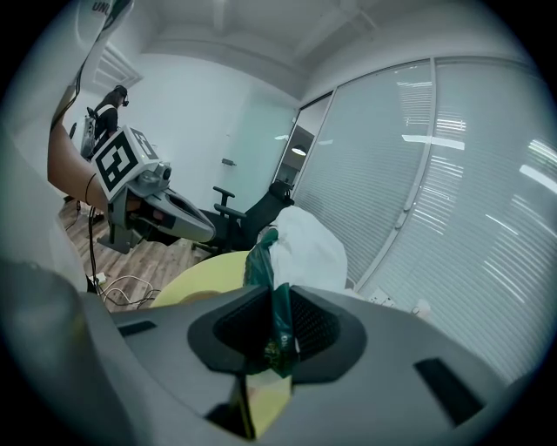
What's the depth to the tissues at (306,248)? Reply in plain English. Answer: The tissues at (306,248) has a depth from the camera of 11.8 centimeters.
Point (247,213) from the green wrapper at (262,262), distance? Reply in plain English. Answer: distance from point (247,213) to the green wrapper at (262,262) is roughly 132.6 centimeters
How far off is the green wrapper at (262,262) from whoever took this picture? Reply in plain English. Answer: Looking through the camera, the green wrapper at (262,262) is about 11.1 centimeters away.
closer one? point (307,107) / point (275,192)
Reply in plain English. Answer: Between point (275,192) and point (307,107), the nearer to the camera turns out to be point (275,192).
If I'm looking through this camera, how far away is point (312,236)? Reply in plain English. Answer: Point (312,236) lies at roughly 12.6 centimeters from the camera.
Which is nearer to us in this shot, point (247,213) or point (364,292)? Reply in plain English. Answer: Between point (247,213) and point (364,292), the lens is nearest to point (364,292).
